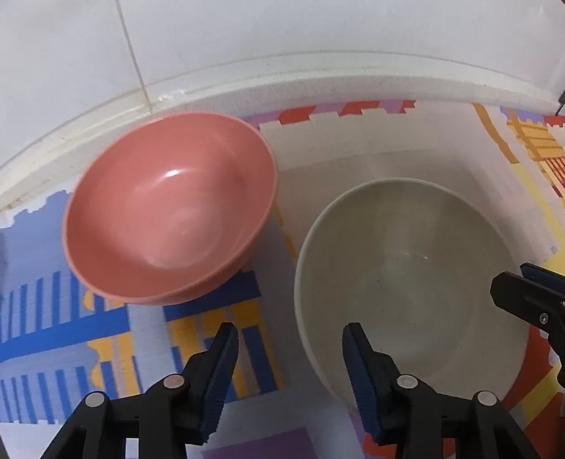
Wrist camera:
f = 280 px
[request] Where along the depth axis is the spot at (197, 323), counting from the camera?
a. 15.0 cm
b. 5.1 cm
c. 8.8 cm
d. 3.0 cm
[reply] a
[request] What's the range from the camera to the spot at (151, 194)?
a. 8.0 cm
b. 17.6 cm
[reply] b
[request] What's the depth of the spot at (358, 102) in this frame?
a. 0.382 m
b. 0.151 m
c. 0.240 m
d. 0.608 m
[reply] c
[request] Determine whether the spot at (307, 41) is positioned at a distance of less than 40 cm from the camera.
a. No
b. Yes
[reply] b
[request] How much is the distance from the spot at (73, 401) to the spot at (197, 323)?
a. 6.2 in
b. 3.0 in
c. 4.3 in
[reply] c
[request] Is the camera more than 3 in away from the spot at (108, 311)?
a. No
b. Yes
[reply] b
